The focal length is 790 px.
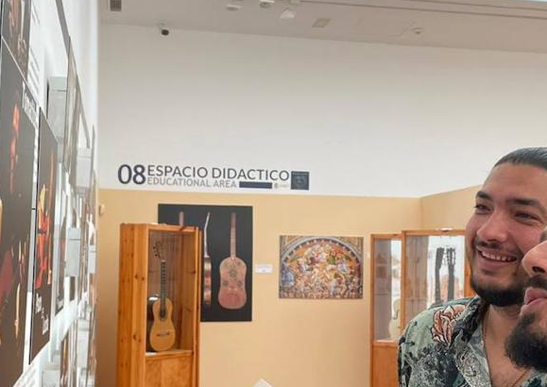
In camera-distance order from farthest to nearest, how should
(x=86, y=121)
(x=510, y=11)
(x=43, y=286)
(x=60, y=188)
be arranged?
(x=510, y=11) → (x=86, y=121) → (x=60, y=188) → (x=43, y=286)

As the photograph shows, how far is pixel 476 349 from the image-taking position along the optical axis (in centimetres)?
188

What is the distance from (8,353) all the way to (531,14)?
908 cm

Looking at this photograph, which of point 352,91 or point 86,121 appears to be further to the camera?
point 352,91

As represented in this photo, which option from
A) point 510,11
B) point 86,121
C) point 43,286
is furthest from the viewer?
point 510,11

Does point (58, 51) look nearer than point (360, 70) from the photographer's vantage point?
Yes

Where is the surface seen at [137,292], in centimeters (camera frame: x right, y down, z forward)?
(-136, 99, 794)

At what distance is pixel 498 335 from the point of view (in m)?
1.91

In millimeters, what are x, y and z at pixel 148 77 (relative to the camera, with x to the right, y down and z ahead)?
(-1559, -1444, 10075)

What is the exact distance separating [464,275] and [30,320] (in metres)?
7.77

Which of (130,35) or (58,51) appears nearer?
(58,51)

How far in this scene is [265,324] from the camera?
33.3 ft

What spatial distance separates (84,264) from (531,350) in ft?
9.70

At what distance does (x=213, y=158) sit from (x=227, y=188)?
423 millimetres

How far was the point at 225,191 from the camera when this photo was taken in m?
10.2

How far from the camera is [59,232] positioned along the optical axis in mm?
1970

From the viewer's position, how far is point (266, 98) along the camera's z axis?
1033cm

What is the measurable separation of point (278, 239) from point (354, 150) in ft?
5.13

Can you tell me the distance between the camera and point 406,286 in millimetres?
9330

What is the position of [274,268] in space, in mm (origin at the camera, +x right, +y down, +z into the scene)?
(15, 975, 10235)

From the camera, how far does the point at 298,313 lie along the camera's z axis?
10.2 metres

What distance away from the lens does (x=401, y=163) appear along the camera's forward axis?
417 inches

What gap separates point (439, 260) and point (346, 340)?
6.45ft
